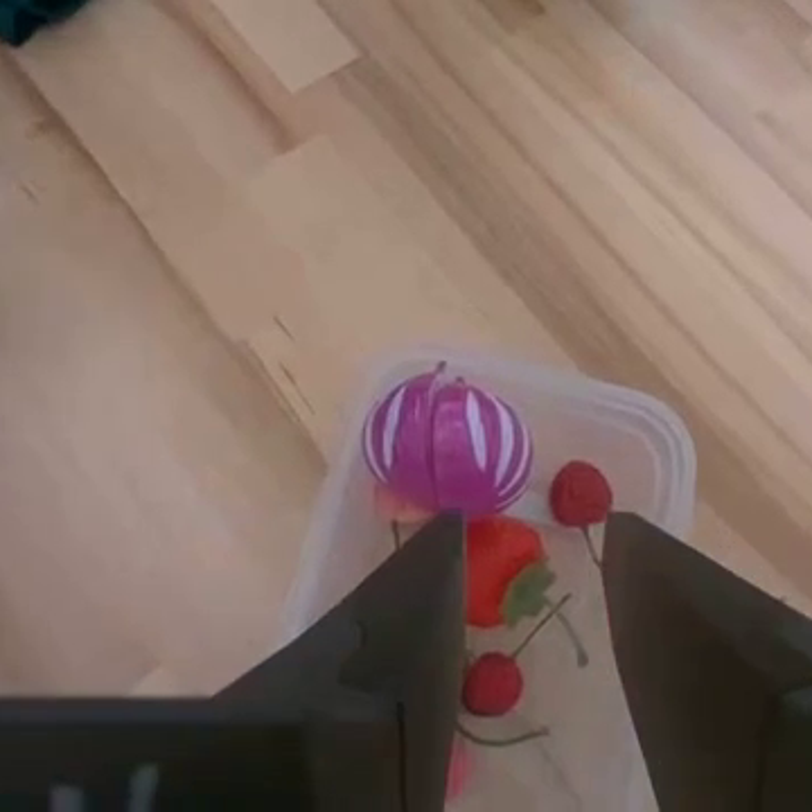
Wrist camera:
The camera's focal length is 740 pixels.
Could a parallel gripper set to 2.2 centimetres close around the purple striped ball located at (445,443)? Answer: No
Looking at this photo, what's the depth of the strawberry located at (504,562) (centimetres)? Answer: 25.8 centimetres
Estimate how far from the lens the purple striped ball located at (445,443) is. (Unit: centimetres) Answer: 22.4 centimetres
